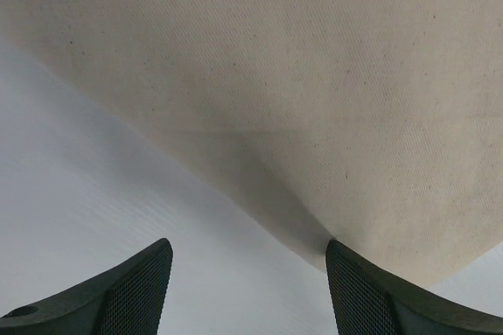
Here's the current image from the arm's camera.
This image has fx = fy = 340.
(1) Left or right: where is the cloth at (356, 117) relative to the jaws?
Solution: right
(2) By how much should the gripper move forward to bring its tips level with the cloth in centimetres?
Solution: 2.6
